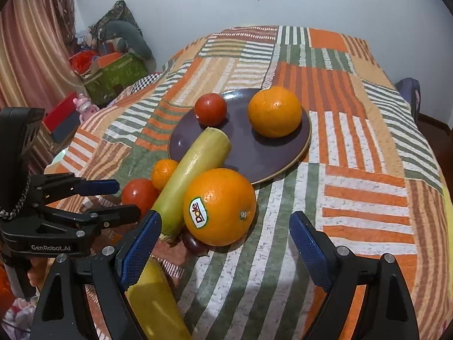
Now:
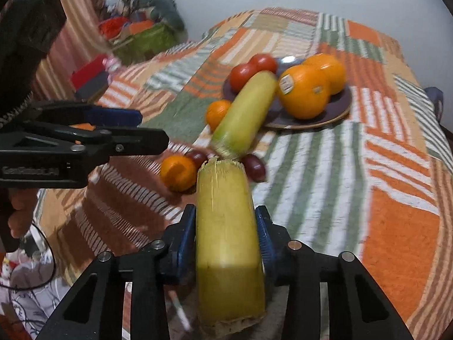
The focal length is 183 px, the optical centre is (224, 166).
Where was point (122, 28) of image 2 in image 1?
[91, 62]
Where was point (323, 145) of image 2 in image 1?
[269, 208]
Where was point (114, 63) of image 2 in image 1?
[84, 102]
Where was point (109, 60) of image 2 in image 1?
[79, 100]
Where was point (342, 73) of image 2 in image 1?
[296, 108]
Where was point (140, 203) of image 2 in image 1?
hidden
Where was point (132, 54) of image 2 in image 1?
[103, 87]
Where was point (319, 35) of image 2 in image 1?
[278, 53]
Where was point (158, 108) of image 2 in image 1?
[115, 164]
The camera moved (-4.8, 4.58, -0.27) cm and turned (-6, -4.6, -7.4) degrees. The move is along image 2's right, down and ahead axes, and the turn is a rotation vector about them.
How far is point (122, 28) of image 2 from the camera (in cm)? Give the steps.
In image 1: (91, 62)
Lens distortion: too large to triangulate
Estimated depth: about 101.7 cm
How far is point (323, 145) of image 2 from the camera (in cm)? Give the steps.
In image 1: (269, 208)
Lens distortion: too large to triangulate
Estimated depth: about 16.1 cm
